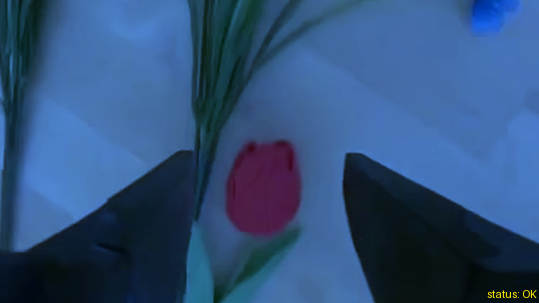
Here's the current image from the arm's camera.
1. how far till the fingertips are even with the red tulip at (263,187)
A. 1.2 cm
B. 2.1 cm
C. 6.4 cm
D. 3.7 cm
C.
